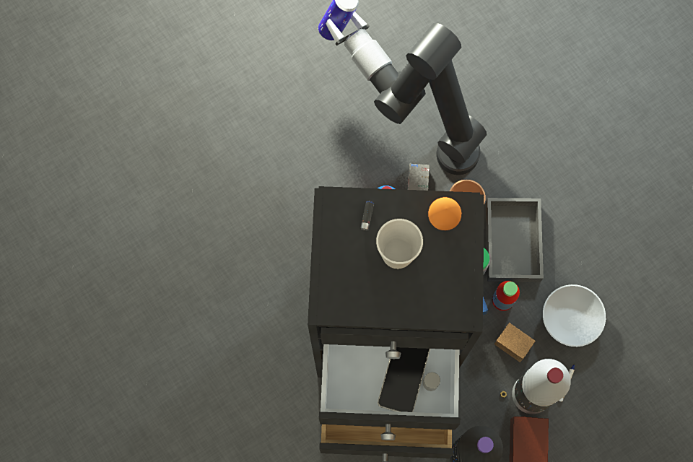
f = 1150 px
So how far is the cup at pixel x=399, y=242 from the cylinder at pixel x=431, y=381?
1. 0.18 m 2. 0.31 m
Answer: 2
Which has more distance from the camera: the cylinder at pixel x=431, y=381 or the tray at pixel x=514, y=240?
1. the cylinder 2. the tray
Answer: 2
Estimate depth: point x=332, y=53.
1. 0.62 m 2. 5.94 m 3. 1.31 m 4. 2.79 m
Answer: 4
Who's farther from the camera here, the bottle at pixel x=541, y=386 or the cup at pixel x=399, y=242?
1. the cup 2. the bottle
Answer: 2
Let me know the depth of point x=360, y=460.
1. 0.62 m 2. 2.54 m 3. 1.25 m
Answer: 2
Quick one: depth of point x=457, y=459?
1. 4.10 m 2. 2.40 m 3. 7.00 m
Answer: 2
From this vantage point, how far off is point x=305, y=268?
1. 1.40 m 2. 2.65 m 3. 0.74 m
Answer: 2
